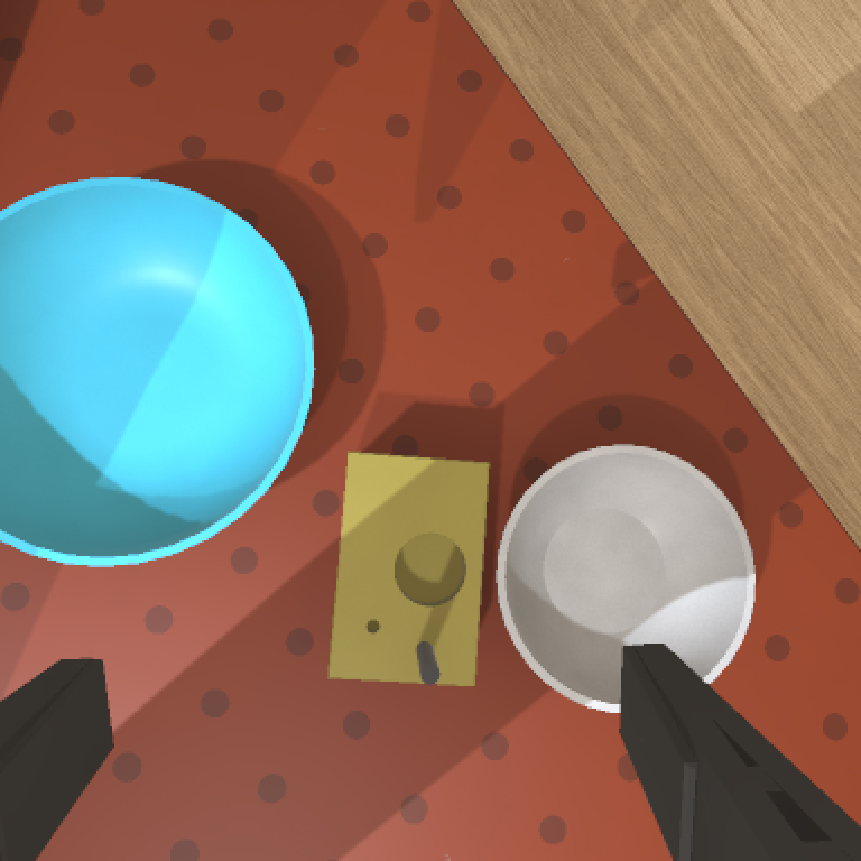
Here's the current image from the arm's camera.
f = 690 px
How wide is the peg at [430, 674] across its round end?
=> ~0.6 cm
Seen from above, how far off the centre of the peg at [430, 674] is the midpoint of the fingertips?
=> ~2.7 cm
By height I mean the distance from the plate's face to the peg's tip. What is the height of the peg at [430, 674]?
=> ~3.7 cm
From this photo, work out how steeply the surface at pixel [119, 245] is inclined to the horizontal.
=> ~42°
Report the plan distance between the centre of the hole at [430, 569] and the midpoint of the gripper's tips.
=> ~1.7 cm
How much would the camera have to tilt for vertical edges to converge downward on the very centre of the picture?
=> ~8°
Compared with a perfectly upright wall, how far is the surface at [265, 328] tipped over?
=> ~50°
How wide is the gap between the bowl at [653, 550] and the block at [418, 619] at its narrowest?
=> ~0.6 cm
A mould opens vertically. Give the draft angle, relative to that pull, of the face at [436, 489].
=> ~90°
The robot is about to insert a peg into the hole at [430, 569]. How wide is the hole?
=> ~2.5 cm
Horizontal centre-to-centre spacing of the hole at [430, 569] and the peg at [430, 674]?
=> ~2.8 cm
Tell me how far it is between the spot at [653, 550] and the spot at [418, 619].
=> ~10.5 cm
